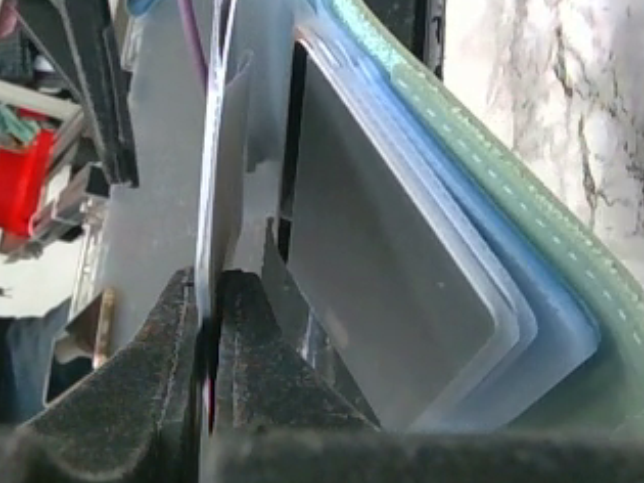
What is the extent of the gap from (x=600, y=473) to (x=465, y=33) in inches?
12.89

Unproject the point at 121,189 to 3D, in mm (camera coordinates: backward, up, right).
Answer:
(-790, 52, -201)

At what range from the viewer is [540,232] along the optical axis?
98mm

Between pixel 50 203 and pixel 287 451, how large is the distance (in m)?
0.996

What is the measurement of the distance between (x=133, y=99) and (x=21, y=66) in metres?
1.345

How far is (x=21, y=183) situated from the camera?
1.050m

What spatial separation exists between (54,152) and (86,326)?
41.0 centimetres

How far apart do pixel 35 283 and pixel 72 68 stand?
108.0 centimetres

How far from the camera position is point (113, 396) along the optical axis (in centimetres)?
8.9

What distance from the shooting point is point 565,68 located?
286 millimetres

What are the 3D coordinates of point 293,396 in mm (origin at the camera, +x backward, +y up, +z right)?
(-90, -17, -3)

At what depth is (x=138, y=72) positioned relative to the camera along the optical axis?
0.845 meters

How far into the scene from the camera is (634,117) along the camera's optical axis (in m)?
0.254

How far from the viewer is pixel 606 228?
255 millimetres

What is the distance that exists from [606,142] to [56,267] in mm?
1053

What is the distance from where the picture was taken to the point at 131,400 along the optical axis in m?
0.087

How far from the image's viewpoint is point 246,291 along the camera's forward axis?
132mm

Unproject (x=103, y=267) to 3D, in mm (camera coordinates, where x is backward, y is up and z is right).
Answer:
(-769, -25, -213)
